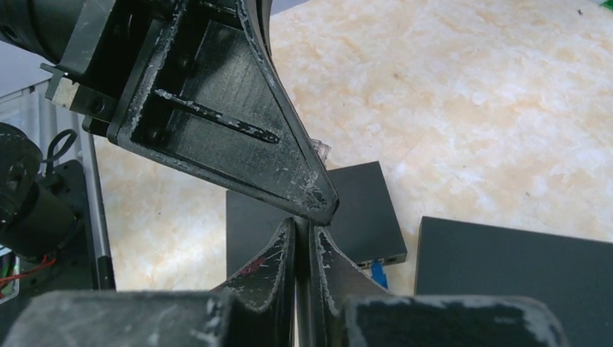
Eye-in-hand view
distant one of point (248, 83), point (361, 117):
point (361, 117)
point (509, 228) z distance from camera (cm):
28.7
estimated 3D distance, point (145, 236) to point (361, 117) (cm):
27.7
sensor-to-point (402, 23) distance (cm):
51.0
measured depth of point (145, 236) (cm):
36.6
